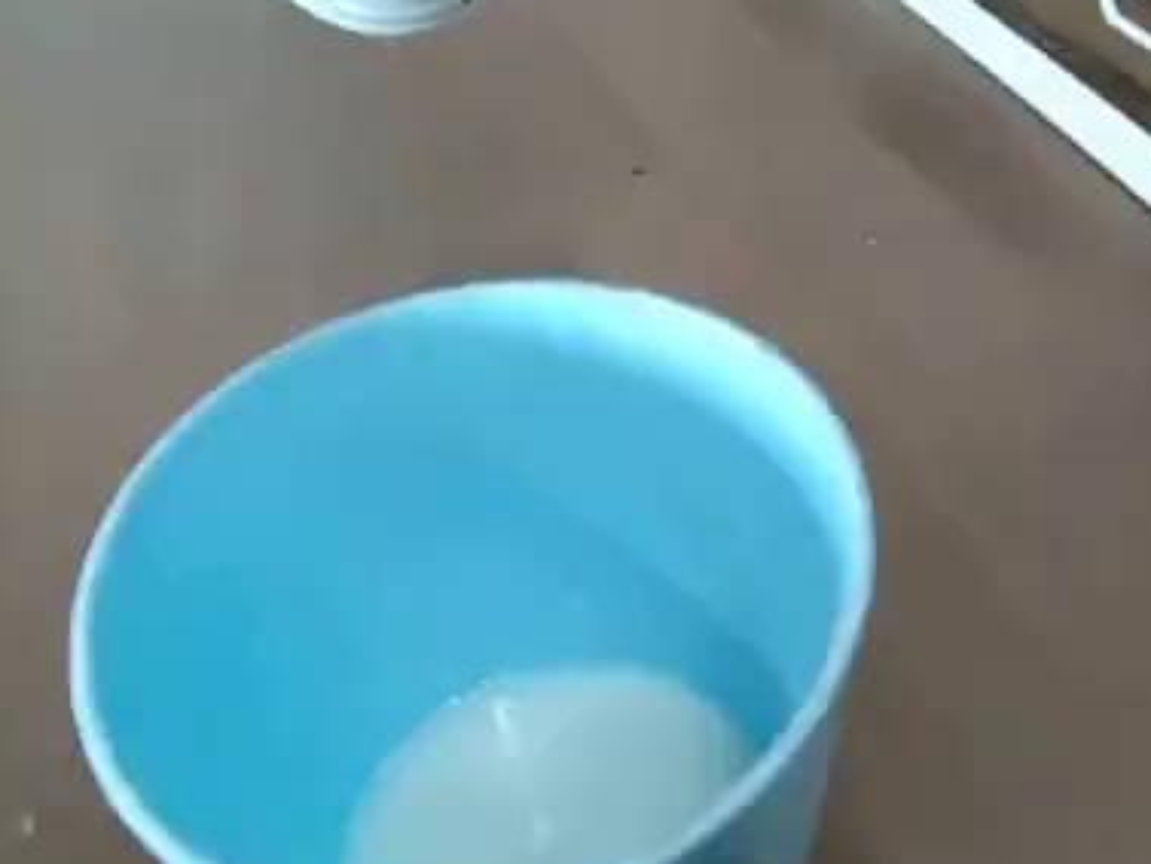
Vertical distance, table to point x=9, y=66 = 0.0 centimetres.
